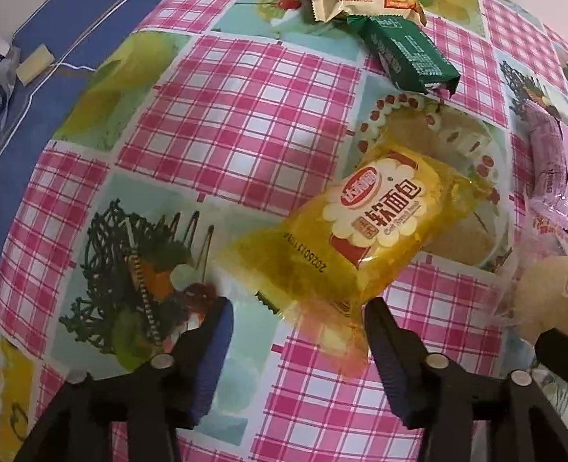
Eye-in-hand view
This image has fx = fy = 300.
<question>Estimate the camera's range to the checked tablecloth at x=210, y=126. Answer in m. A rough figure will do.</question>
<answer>0.16 metres</answer>
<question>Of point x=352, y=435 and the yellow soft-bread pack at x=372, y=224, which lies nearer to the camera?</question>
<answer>The yellow soft-bread pack at x=372, y=224</answer>
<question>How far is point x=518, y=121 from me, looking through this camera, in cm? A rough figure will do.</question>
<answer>18 centimetres</answer>
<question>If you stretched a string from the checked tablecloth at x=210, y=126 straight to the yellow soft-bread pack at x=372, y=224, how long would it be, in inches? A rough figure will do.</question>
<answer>4 inches</answer>
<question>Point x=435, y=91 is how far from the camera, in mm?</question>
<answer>180 millimetres</answer>
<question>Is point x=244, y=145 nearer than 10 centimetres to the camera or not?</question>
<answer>No</answer>
